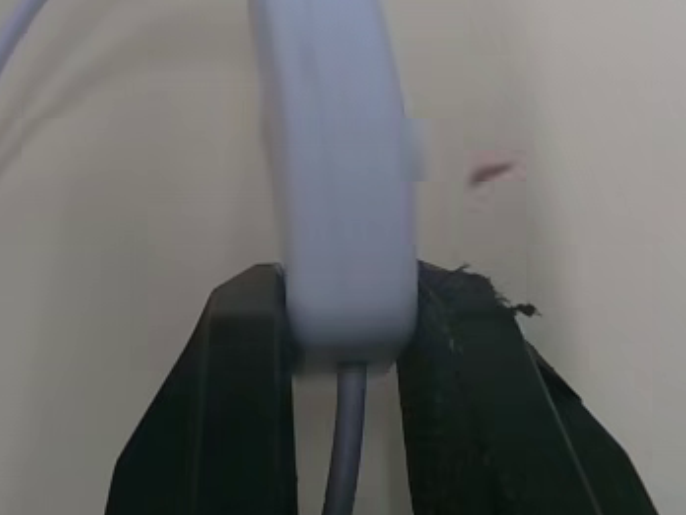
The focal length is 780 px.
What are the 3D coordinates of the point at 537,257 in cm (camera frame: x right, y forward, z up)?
(2.9, 12.1, 0.0)

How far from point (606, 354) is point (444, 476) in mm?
51

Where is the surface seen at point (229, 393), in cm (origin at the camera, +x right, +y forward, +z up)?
(-1.0, 7.0, -1.2)

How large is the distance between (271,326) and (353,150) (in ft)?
0.06

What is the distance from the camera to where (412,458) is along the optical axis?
0.08 meters

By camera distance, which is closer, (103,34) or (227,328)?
(227,328)

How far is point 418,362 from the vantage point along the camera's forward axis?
7.8 centimetres

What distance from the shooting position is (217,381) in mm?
71

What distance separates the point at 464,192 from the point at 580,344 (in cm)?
3.0

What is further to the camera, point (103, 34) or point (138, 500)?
point (103, 34)

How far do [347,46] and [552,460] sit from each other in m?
0.05

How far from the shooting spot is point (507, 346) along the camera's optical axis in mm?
75

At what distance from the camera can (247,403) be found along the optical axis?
69mm

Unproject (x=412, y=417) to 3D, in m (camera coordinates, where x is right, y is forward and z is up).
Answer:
(0.007, 0.082, -0.016)

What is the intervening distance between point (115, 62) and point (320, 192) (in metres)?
0.09

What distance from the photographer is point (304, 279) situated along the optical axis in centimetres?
7.7

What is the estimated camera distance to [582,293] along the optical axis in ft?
0.39

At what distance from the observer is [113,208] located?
0.454 feet

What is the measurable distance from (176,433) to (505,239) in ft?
0.23

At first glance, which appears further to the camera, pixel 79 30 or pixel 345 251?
pixel 79 30

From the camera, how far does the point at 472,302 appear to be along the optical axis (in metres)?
0.08
